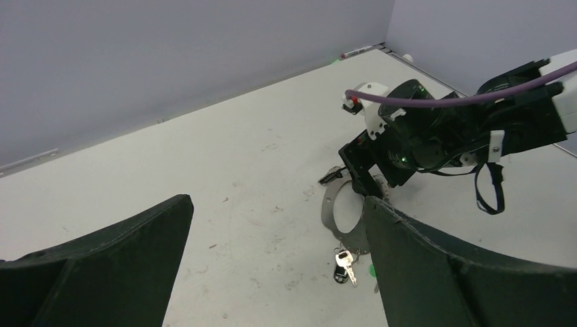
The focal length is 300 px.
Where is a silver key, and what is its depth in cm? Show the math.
Pixel: (343, 257)
Endpoints: (340, 251), (357, 284)
Span in pixels = √((357 - 340)² + (284 - 251)²) = 37 px
Physical span ≈ 5.3 cm
Depth = focal length × physical span / span in pixels = 300 × 5.3 / 37 = 43.0 cm
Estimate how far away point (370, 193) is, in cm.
45.0
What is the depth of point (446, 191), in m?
0.55
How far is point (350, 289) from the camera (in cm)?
42.7
